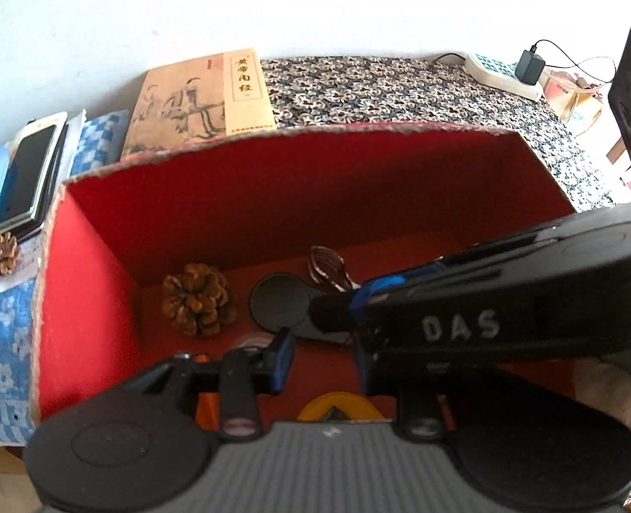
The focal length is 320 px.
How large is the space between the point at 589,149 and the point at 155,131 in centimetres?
97.4

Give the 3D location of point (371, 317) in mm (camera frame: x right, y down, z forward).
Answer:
(15, 17, 86)

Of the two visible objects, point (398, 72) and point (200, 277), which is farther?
point (398, 72)

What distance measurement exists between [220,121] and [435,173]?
0.795 feet

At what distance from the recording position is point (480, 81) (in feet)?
1.526

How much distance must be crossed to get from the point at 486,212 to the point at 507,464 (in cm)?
22.1

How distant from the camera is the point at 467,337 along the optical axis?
6.2 cm

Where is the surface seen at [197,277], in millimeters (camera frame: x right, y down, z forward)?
(-77, 13, 195)

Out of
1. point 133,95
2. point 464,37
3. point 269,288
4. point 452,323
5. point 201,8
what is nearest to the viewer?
point 452,323

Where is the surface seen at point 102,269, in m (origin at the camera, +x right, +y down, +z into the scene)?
(-0.130, 0.007, 0.161)

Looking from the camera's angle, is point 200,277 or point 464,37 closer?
point 200,277

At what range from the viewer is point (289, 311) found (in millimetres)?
219

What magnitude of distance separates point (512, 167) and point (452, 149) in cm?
5.3

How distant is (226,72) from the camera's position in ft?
1.224

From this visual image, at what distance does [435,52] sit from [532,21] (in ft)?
0.887

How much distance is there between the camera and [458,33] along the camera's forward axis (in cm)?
44.6

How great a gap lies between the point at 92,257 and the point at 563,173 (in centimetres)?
56.5

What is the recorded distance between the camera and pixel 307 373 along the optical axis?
0.207 meters

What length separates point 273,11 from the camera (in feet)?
1.205

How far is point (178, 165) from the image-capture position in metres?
0.141

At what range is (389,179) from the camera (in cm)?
19.3

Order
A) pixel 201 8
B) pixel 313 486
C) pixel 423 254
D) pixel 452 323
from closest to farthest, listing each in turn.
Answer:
1. pixel 313 486
2. pixel 452 323
3. pixel 423 254
4. pixel 201 8

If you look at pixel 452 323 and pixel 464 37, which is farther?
pixel 464 37
